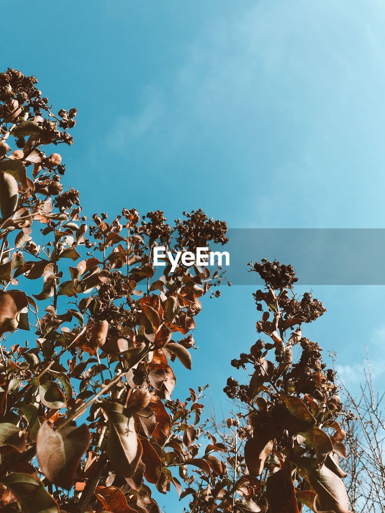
> If I'm looking through this camera, how far away is the green leaf near (x=122, y=439)? [millimeters] No need to be exact. Answer in JSON.
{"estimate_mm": 350}
